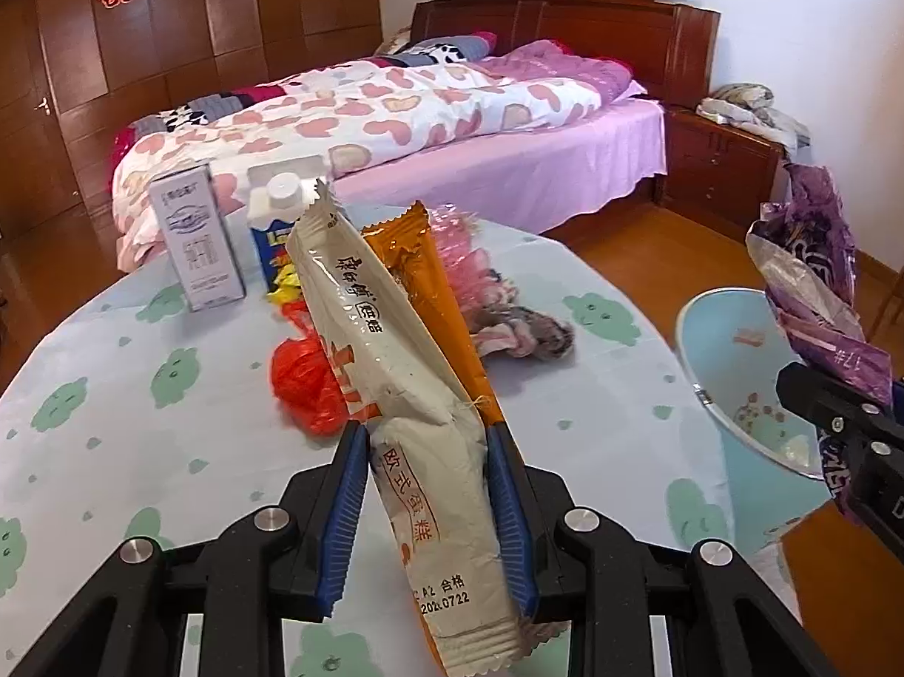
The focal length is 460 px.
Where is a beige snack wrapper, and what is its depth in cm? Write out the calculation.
Pixel: (384, 383)
Endpoints: (372, 439), (472, 404)
Apparent span = √((472 − 372)² + (439 − 404)²) = 106 px
Actual span ≈ 2.7 cm
Depth = focal length × actual span / apparent span = 460 × 2.7 / 106 = 11.7 cm
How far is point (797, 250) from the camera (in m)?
0.13
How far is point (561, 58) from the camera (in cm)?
169.1
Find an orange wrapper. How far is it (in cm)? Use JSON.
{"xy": [424, 273], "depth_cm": 13.8}
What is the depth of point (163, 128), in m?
1.43
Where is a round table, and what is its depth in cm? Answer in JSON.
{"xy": [128, 428], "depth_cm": 27.9}
